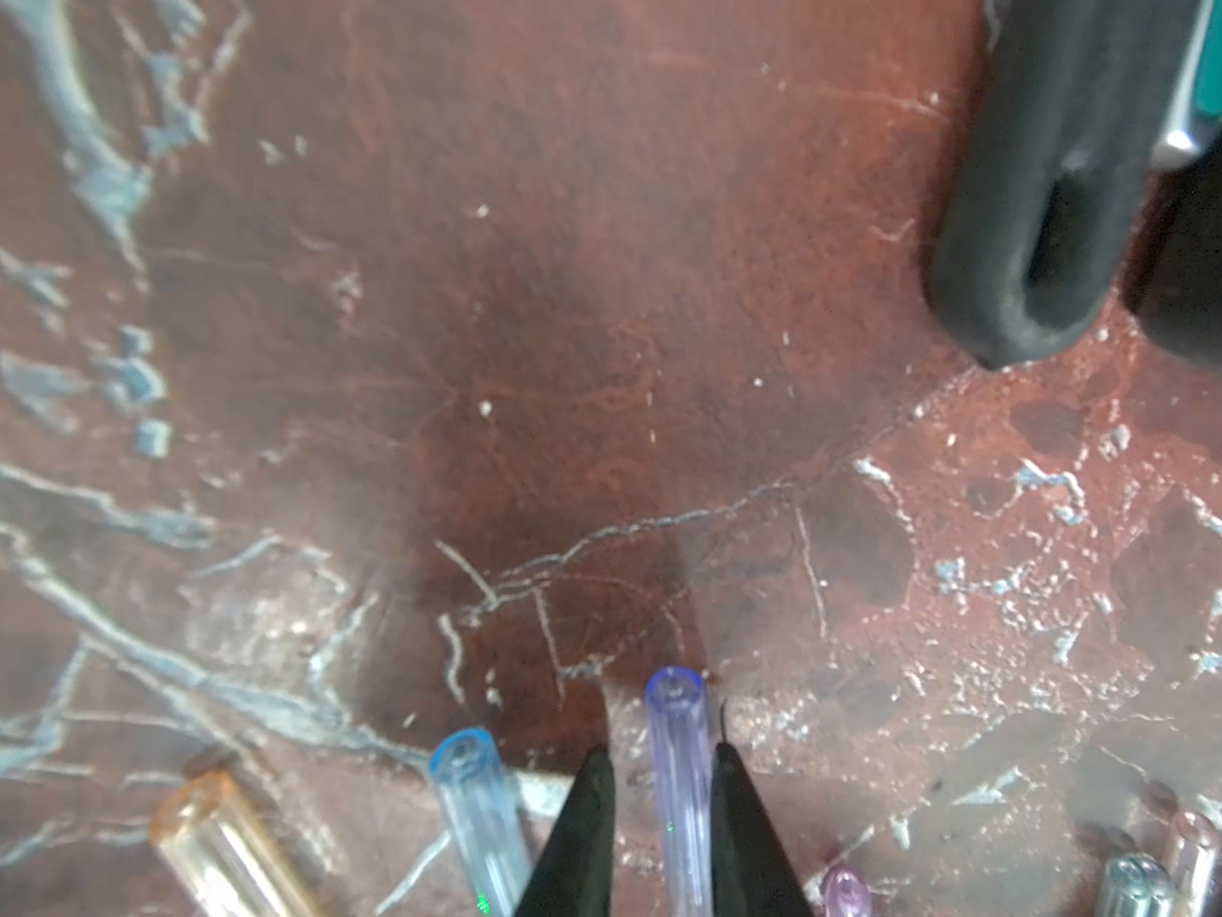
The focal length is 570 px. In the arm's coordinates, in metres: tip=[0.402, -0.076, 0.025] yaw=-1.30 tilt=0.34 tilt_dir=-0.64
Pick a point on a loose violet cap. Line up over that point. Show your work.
Loose violet cap: at (678, 801)
Where the gripper would land: (657, 757)
Gap right in the picture ≈ 0.004 m
Gap up in the picture ≈ -0.009 m
Picture right, in the arm's axes = (cos(yaw), sin(yaw)) = (cos(-1.30), sin(-1.30)) = (0.267, -0.964)
Picture up, in the arm's axes = (-sin(yaw), cos(yaw)) = (0.964, 0.267)
Move = gap right × picture right + gap up × picture up = 0.004 × (0.267, -0.964) + (-0.009) × (0.964, 0.267) = (-0.008, -0.006) m
Target = tip + move = (0.402, -0.076) + (-0.008, -0.006) = (0.394, -0.082) m
Length of the move = √((-0.008)² + (-0.006)²) = 0.010 m
Lined up before the move (within 0.02 m)? 0.010 < 0.02, so yes
